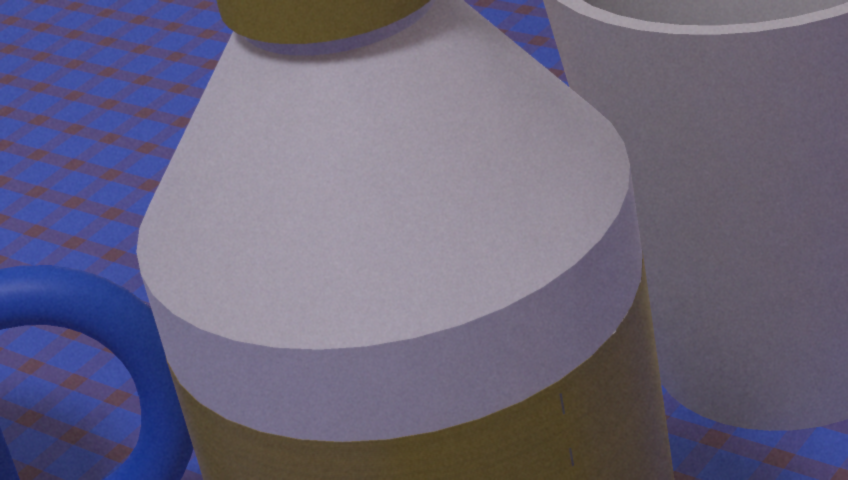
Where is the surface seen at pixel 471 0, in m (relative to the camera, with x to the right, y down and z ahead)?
(0.013, -0.065, 0.547)

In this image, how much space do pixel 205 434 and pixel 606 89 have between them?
10.6cm

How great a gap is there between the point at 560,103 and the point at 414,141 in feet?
0.086

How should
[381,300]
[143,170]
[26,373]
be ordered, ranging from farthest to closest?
1. [143,170]
2. [26,373]
3. [381,300]

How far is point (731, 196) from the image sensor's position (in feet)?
1.115

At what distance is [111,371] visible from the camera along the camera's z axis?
0.430 metres

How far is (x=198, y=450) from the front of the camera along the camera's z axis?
0.278 metres

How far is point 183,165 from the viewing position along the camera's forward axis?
0.860ft

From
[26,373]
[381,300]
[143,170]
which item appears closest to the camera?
[381,300]

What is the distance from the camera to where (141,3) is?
0.582 metres

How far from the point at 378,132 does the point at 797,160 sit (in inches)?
4.39

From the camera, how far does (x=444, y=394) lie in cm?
24.9

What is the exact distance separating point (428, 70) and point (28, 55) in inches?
13.39

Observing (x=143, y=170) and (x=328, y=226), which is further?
(x=143, y=170)

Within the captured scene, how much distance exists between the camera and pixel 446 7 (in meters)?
0.254

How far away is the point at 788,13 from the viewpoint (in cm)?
38.8

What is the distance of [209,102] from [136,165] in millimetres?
248

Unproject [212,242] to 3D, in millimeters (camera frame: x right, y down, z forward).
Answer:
(-27, 0, 253)

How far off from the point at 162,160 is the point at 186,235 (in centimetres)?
24.9

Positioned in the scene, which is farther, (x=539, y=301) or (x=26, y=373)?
(x=26, y=373)

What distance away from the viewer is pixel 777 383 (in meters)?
0.368

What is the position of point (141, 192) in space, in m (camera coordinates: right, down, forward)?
(-0.069, -0.012, 0.491)

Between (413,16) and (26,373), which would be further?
(26,373)
